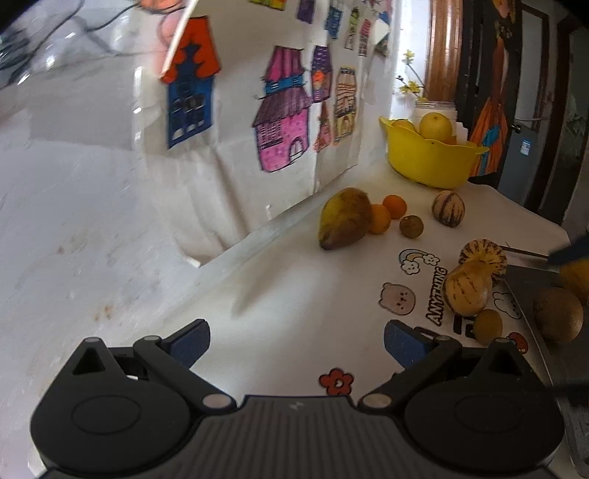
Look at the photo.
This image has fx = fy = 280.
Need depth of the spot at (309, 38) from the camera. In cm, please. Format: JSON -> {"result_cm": 18.6}
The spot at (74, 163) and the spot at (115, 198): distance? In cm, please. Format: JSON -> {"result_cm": 3.2}
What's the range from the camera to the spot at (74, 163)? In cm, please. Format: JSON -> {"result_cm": 9.0}
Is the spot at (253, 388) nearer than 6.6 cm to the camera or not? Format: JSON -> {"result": false}
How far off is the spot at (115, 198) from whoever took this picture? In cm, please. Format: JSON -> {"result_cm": 11.9}
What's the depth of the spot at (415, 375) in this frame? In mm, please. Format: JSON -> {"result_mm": 71}
